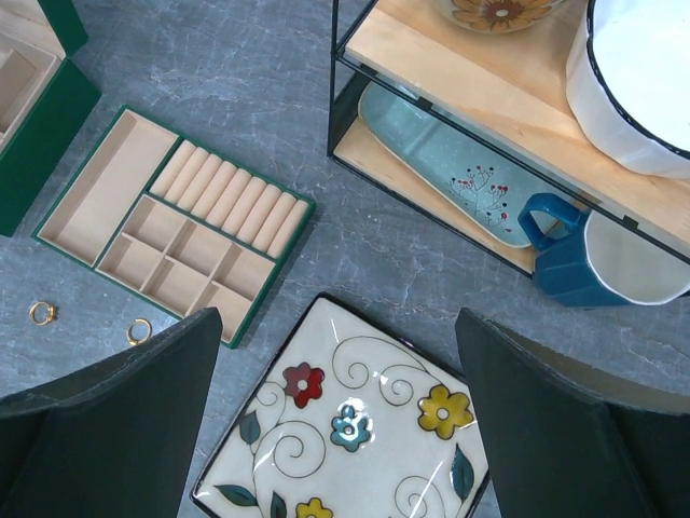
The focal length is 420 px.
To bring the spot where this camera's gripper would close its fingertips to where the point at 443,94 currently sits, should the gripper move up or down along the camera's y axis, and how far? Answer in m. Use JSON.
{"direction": "up", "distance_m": 0.126}

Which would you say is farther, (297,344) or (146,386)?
(297,344)

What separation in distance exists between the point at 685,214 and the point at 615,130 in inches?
2.99

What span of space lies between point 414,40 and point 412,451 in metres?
0.33

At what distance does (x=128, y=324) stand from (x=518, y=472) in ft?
1.25

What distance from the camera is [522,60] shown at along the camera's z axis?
27.1 centimetres

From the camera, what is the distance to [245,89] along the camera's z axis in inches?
17.48

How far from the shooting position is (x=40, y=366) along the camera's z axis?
0.39 meters

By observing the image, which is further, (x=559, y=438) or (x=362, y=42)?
(x=362, y=42)

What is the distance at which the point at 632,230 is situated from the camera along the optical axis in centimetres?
26.5

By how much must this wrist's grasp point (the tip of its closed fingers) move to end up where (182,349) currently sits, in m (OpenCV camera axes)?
(-0.042, 0.004, -0.034)

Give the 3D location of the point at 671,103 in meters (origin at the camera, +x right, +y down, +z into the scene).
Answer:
(0.197, -0.094, 0.251)

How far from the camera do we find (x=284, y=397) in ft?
1.22

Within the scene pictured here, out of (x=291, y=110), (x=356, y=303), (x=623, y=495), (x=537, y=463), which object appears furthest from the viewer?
(x=291, y=110)

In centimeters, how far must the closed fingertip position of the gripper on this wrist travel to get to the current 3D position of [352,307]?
23.9

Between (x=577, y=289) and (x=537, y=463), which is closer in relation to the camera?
(x=537, y=463)

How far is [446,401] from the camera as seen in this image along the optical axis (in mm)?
376

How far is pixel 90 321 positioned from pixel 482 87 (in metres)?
0.39

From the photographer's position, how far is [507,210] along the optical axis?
1.314ft

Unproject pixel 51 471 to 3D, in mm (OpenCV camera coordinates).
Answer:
(-45, 32, 64)

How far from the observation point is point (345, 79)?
17.45 inches

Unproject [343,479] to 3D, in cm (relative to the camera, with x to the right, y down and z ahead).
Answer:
(0.0, 19.1, 36.5)

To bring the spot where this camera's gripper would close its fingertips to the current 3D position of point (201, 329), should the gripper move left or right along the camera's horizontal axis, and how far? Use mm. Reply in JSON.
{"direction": "left", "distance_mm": 42}

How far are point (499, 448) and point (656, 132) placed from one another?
227 millimetres

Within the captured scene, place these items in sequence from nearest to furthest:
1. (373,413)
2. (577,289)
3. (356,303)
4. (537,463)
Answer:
(537,463) < (577,289) < (373,413) < (356,303)

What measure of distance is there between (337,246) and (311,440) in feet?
0.59

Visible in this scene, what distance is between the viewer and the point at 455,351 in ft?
1.31
